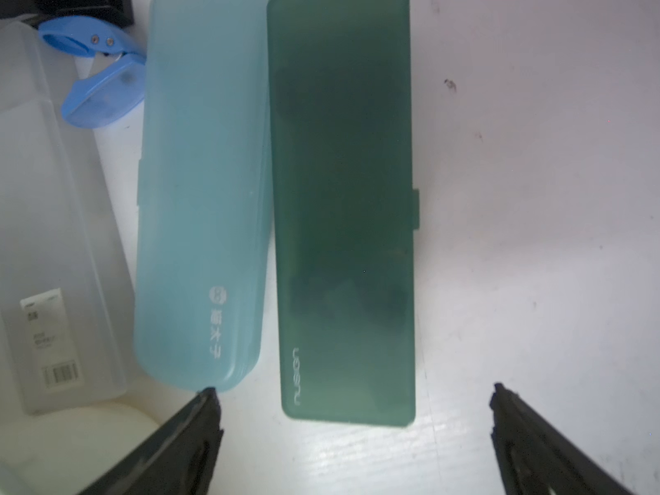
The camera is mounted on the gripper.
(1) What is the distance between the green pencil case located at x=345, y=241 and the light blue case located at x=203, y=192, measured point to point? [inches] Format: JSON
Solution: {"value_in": 3}
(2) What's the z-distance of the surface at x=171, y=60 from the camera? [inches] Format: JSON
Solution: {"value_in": 6}
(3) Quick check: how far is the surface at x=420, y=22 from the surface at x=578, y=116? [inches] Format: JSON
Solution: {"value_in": 4}
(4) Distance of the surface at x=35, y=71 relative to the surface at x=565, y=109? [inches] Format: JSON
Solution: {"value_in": 11}
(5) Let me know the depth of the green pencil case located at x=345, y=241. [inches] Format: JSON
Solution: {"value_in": 5}
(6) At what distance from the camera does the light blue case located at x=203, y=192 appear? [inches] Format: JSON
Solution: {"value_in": 6}
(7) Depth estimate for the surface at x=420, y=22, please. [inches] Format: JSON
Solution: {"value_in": 6}
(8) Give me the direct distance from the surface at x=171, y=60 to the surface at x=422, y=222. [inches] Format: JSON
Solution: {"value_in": 6}
